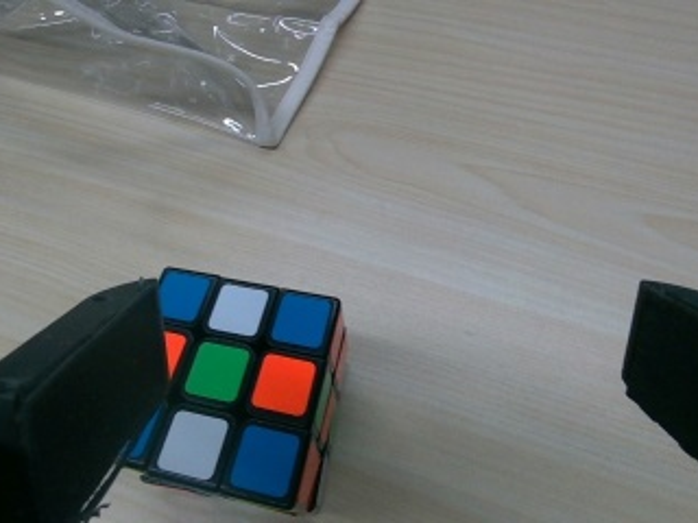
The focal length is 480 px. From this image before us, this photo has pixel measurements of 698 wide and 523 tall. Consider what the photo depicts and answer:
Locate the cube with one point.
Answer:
[238, 386]

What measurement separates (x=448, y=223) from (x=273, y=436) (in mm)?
134

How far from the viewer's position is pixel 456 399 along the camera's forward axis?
0.177 metres

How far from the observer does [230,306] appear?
13.6 centimetres

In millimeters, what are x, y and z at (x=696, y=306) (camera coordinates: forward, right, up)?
(73, 54, -7)

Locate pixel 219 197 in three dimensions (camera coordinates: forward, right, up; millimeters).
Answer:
(229, -63, 31)

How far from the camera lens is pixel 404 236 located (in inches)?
8.44

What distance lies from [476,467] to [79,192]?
218mm

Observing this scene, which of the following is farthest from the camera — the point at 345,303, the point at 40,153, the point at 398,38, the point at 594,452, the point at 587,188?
the point at 398,38

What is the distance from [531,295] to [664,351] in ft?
0.403

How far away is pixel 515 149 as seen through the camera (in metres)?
0.240

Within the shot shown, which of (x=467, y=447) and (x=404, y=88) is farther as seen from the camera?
(x=404, y=88)

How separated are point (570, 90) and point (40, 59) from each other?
31.4 centimetres

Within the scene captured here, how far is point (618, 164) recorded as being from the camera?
233 millimetres

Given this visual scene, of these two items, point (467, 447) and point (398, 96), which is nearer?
point (467, 447)

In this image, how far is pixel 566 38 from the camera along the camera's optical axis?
0.287 metres

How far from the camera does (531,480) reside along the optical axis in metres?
0.162

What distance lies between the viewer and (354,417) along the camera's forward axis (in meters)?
0.174
